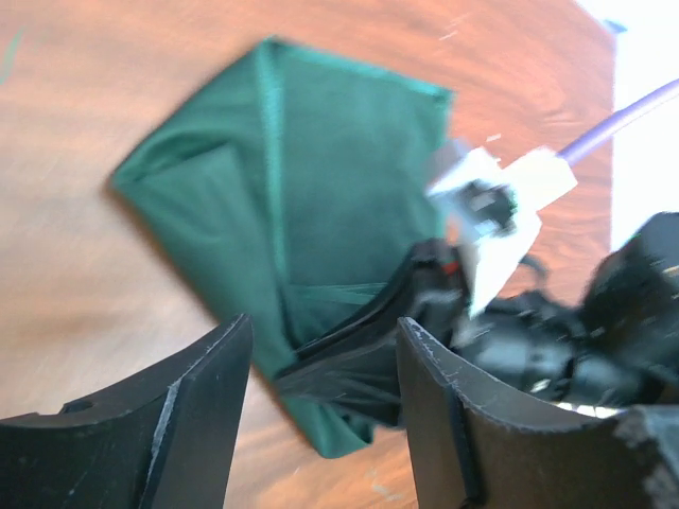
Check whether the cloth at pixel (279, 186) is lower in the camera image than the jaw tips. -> no
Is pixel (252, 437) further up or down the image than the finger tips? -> down
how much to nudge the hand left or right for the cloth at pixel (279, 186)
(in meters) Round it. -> left by 0.03 meters
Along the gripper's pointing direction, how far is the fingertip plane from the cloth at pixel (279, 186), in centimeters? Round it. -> approx. 14 centimeters
